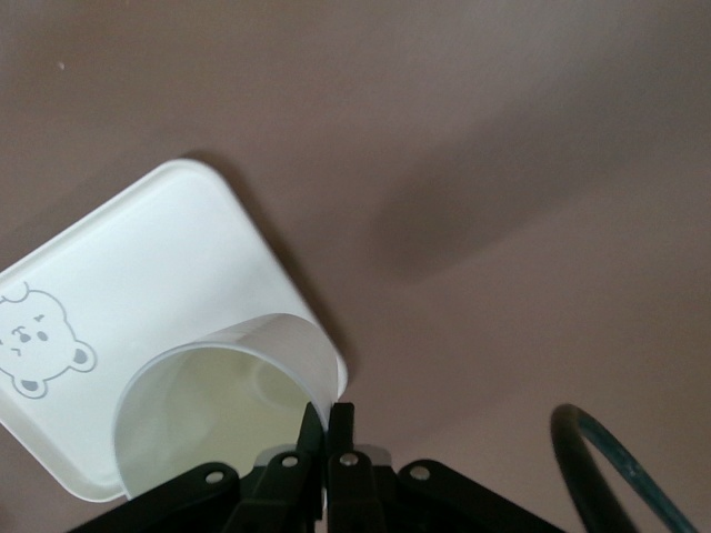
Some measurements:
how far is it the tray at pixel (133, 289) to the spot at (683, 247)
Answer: ~40.1 cm
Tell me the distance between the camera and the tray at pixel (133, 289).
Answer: ~33.4 cm
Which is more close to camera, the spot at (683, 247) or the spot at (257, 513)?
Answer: the spot at (257, 513)
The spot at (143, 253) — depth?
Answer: ~32.2 cm
